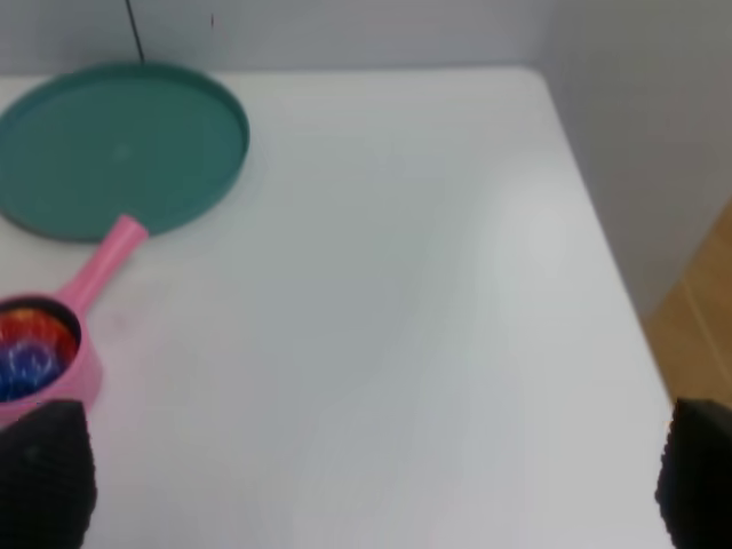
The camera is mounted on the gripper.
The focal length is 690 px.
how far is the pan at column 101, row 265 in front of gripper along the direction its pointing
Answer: 33.6 centimetres.
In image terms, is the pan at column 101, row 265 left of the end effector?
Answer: Yes.
